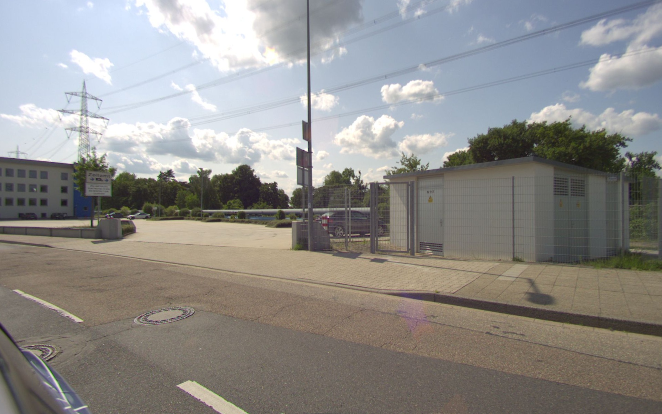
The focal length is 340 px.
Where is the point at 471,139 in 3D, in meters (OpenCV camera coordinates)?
(25.34, -11.20, 59.72)

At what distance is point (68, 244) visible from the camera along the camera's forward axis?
1483 cm

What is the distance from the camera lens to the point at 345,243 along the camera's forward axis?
13.1 metres

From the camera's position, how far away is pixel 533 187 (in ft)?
29.8

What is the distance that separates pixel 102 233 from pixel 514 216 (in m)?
17.9

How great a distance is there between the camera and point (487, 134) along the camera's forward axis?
58.2 m

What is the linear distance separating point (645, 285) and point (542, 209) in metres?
4.29

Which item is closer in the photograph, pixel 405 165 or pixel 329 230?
pixel 329 230

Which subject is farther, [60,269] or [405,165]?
[405,165]

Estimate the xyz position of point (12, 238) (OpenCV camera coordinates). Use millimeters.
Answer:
(-15531, 1593, 17053)

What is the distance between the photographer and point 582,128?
50.6 metres

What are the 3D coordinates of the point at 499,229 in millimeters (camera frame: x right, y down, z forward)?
(4970, 667, 9848)

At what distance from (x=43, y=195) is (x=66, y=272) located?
91.0 m

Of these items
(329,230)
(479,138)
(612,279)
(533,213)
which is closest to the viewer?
(612,279)

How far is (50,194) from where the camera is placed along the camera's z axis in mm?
79188

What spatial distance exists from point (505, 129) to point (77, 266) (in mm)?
62796

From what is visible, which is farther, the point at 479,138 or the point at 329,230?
the point at 479,138

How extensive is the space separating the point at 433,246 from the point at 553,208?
14.7 ft

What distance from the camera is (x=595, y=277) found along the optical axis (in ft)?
19.3

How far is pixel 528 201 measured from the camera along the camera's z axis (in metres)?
9.19

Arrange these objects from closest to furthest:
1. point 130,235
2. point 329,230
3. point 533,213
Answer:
point 533,213 → point 329,230 → point 130,235

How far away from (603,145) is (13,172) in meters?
109

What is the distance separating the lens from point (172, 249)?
12.3 meters
